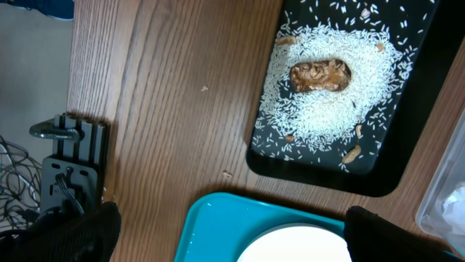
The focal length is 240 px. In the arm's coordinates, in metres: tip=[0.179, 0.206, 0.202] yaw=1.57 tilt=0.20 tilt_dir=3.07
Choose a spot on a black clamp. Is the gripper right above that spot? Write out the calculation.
Black clamp: pixel (69, 164)
Where the gripper would land: (230, 115)
Offset right in the picture ≈ -0.201 m
Offset up in the picture ≈ -0.058 m
Picture right, in the arm's axes = (cos(yaw), sin(yaw)) = (cos(1.57), sin(1.57)) = (0.001, 1.000)
Picture up, in the arm's axes = (-sin(yaw), cos(yaw)) = (-1.000, 0.001)
Move = offset right * picture right + offset up * picture up = -0.201 * (0.001, 1.000) + (-0.058) * (-1.000, 0.001) = (0.058, -0.201) m
Goal = tip + move = (0.179, 0.206) + (0.058, -0.201) = (0.237, 0.005) m
Length of the move = sqrt(0.058^2 + (-0.201)^2) = 0.209 m
Lined up (within 0.02 m)? 0.209 >= 0.02, so no
